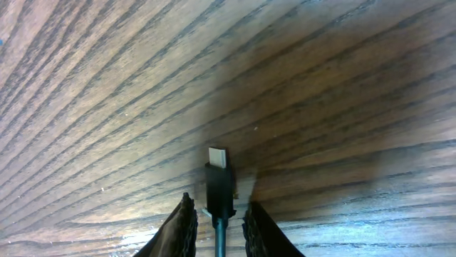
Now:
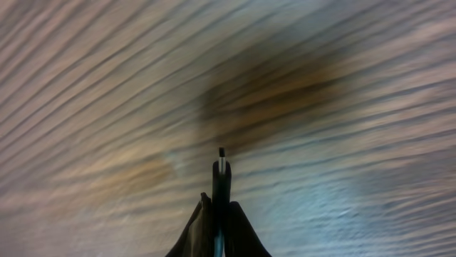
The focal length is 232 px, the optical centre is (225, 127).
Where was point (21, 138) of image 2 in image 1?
[49, 177]
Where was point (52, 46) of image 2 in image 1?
[74, 85]
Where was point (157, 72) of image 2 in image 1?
[193, 118]
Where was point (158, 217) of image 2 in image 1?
out of view
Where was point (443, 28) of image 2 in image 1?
out of view
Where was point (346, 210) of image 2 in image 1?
out of view
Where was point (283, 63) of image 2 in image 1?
[371, 115]
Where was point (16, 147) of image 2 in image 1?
[45, 185]
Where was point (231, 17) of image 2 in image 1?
[295, 51]
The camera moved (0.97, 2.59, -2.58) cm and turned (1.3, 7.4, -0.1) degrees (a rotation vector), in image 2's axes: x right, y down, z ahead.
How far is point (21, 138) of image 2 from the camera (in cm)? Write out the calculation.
In image 1: (49, 177)
Lens distortion: small
With the camera's turn undone = (49, 177) rotated by (-1.3, -7.4, 0.1) degrees = (-5, 188)
Shift in y = 188 - 138 = 50 px
Pixels from centre = 188 - 127 = 61 px
Depth = (focal length * move down - pixels from centre * move ahead) / shift = (232 * 2.59 - 61 * (-2.58)) / 50 = (600.88 - (-157.38)) / 50 = 758.26 / 50 = 15.2 cm
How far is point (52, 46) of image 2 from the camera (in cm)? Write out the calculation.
In image 1: (74, 85)
Lens distortion: small
With the camera's turn undone = (74, 85) rotated by (-1.3, -7.4, 0.1) degrees = (28, 86)
Shift in y = 86 - 46 = 40 px
Pixels from centre = 86 - 127 = -41 px
Depth = (focal length * move down - pixels from centre * move ahead) / shift = (232 * 2.59 - (-41) * (-2.58)) / 40 = (600.88 - 105.78) / 40 = 495.1 / 40 = 12.4 cm
